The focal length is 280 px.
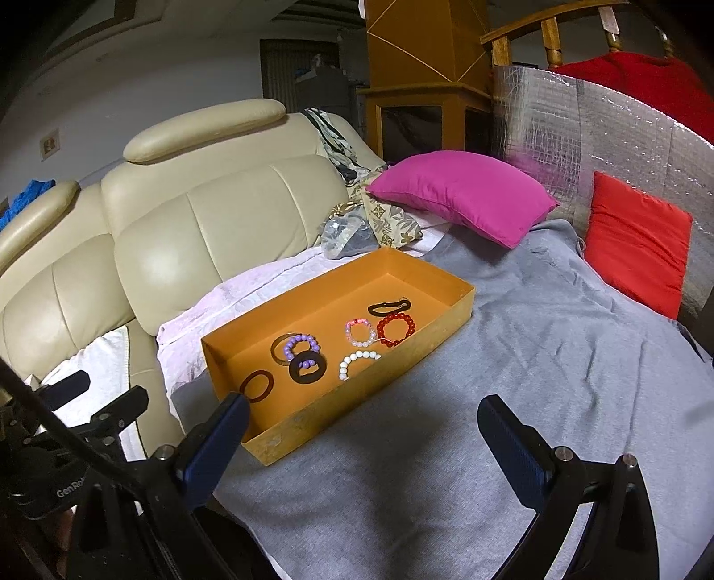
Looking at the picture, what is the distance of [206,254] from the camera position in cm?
52.2

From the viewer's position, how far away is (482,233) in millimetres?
459

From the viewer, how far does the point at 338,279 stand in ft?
1.527

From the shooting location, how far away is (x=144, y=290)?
0.471m

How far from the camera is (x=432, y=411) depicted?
0.974 ft

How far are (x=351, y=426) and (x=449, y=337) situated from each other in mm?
187

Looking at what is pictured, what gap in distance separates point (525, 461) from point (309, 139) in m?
0.958

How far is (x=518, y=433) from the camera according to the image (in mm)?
75

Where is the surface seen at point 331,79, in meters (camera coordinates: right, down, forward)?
(-0.475, -3.688, 3.116)

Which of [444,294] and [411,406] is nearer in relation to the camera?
[411,406]

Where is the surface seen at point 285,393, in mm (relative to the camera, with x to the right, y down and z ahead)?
(-97, 101, 331)

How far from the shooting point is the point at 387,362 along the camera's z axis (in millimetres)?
303

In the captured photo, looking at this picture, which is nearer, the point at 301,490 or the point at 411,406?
the point at 301,490

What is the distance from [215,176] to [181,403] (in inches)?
22.22

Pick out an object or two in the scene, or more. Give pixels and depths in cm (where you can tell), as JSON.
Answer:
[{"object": "foil-covered panel", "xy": [580, 130]}, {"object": "magenta cushion", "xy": [459, 193], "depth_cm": 48.1}, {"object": "orange cardboard tray", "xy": [357, 396], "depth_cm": 29.5}, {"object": "black hair tie", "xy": [387, 307]}, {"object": "dark brown ring", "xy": [256, 386]}, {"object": "black disc", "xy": [307, 366], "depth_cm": 35.7}]

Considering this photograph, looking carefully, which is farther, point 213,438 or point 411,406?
point 411,406

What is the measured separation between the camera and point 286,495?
23.3 cm

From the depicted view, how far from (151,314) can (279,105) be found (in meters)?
0.707
